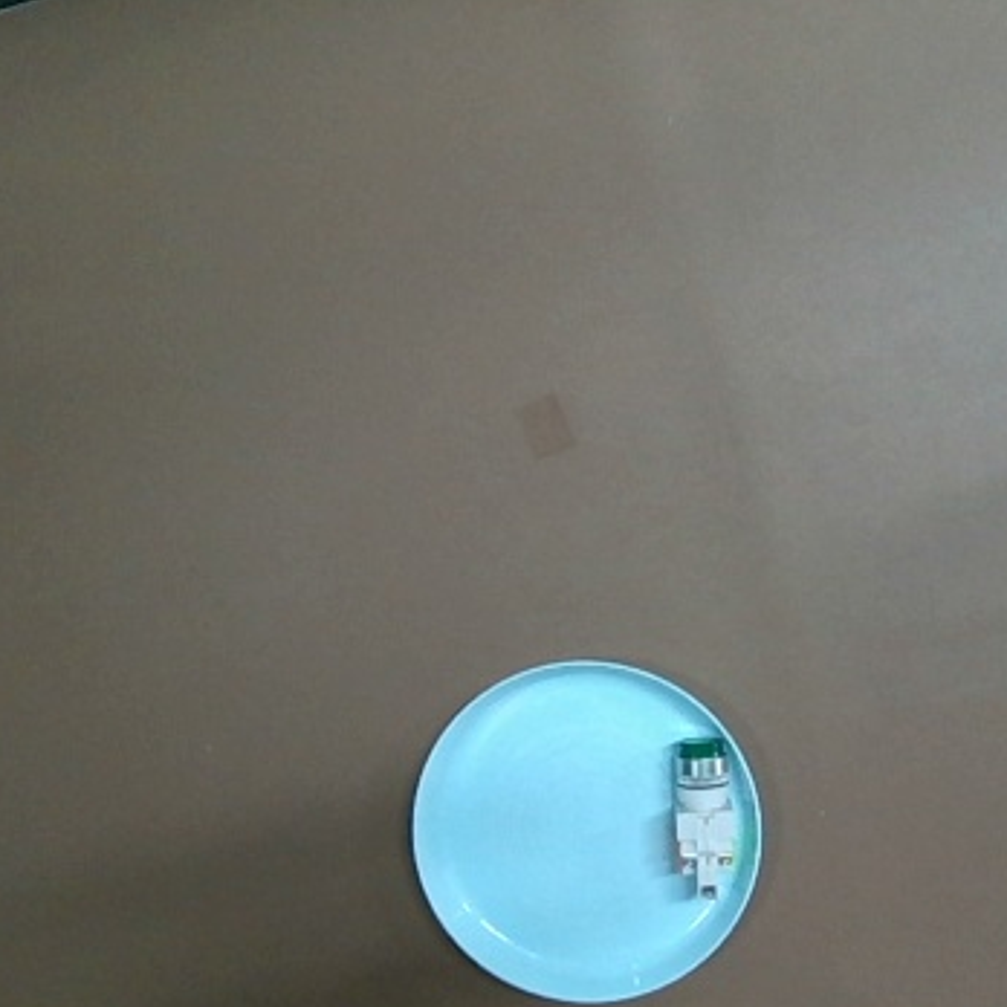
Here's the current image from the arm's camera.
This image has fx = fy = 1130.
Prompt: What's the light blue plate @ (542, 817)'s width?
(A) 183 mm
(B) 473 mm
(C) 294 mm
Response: A

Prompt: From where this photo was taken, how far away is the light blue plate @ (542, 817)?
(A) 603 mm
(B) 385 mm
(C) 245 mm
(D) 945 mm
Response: A

